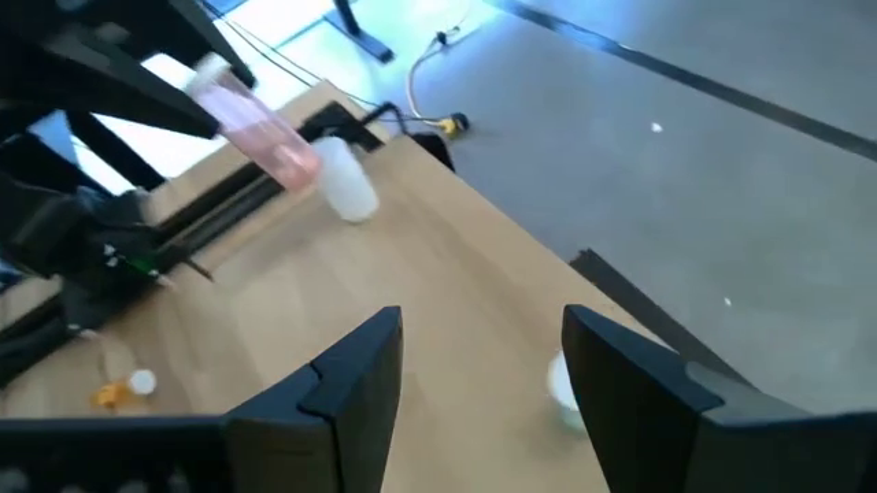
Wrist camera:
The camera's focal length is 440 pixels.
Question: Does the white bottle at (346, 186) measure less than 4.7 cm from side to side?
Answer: Yes.

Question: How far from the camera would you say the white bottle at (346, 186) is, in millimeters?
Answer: That's 311 mm.

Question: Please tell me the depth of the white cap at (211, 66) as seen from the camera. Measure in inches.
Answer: About 7.3 in from the camera.

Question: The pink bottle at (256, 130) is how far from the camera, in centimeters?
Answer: Around 20.1 cm.

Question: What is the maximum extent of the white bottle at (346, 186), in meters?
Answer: My estimate is 0.067 m.

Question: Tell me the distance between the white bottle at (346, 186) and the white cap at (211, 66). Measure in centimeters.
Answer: Around 13.3 cm.

